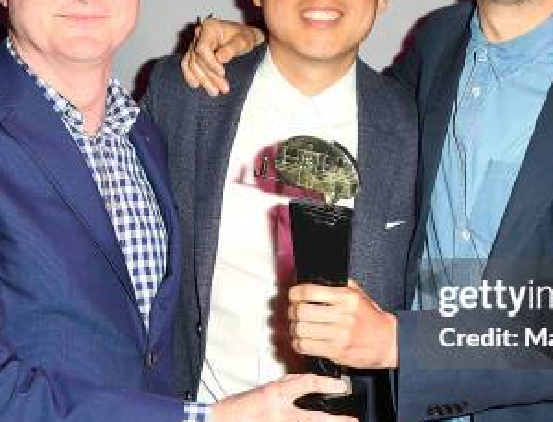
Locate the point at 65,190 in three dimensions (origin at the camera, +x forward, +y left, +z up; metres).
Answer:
(1.91, 0.39, 0.04)

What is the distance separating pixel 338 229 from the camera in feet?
5.77

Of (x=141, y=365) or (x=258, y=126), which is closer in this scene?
(x=141, y=365)

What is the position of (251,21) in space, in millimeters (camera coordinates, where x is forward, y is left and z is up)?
(3451, 85, 647)

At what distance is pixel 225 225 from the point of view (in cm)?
251

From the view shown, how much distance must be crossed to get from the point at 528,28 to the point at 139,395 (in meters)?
1.32

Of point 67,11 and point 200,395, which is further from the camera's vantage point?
point 200,395

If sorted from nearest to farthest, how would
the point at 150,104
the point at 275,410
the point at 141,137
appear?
the point at 275,410, the point at 141,137, the point at 150,104

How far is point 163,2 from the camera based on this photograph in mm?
3429

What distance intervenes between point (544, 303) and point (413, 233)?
43 cm

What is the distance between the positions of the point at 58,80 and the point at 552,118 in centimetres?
108

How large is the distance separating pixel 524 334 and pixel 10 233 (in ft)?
3.57

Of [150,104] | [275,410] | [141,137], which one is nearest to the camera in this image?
[275,410]

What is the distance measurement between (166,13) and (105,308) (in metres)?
1.73

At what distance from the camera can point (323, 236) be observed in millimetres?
1768

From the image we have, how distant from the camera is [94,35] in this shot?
2013mm

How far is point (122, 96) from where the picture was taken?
225 cm

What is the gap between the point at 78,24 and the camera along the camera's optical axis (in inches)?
78.8

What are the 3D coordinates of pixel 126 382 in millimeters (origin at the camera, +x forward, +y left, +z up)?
(1971, 286, -327)

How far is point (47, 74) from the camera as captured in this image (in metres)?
2.06

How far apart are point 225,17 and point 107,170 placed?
1.44m

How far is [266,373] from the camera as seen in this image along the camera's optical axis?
98.4 inches
